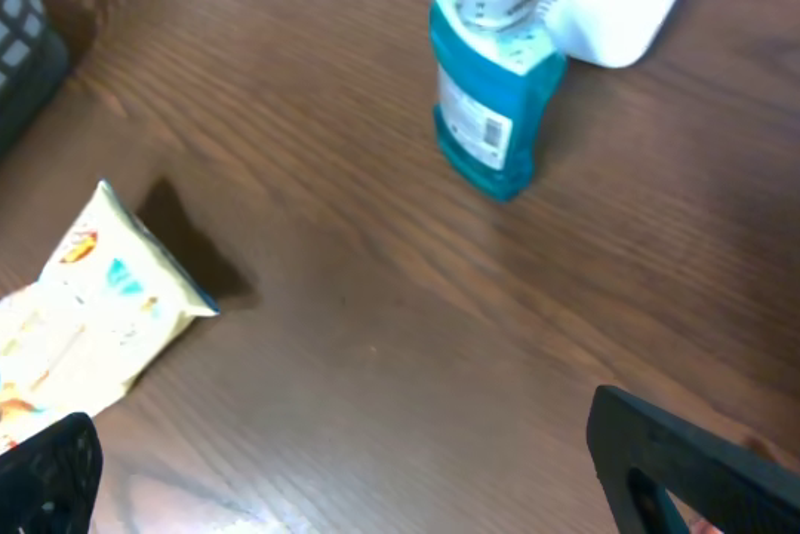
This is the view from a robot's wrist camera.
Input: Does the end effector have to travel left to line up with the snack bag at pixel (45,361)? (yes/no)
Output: yes
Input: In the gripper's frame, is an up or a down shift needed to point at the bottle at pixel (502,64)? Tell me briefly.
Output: It's up.
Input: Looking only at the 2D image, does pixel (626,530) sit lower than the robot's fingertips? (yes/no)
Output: Yes.
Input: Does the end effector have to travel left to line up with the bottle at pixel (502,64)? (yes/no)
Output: no
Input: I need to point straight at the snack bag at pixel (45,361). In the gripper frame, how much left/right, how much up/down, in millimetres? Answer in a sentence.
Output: It's 193 mm left and 121 mm down in the gripper's frame.
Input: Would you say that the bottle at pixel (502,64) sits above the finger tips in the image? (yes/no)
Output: Yes.
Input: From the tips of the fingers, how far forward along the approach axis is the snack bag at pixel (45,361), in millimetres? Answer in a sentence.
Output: In the gripper's forward direction, the gap from the tips to the snack bag at pixel (45,361) measures 193 mm.
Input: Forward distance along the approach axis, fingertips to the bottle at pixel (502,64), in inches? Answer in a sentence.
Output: The forward distance from the fingertips along the approach axis to the bottle at pixel (502,64) is 5.7 in.
